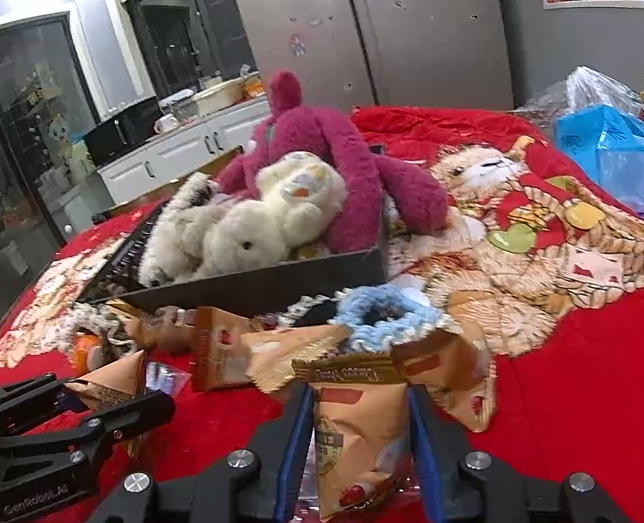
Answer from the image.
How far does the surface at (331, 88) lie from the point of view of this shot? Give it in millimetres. approx. 1171 millimetres
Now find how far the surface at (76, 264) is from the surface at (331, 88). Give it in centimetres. approx. 101 centimetres
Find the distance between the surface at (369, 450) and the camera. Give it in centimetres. approx. 10 centimetres
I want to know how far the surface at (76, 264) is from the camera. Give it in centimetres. approx. 52 centimetres
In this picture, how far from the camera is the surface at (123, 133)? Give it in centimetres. approx. 175 centimetres
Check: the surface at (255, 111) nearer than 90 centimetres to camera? no
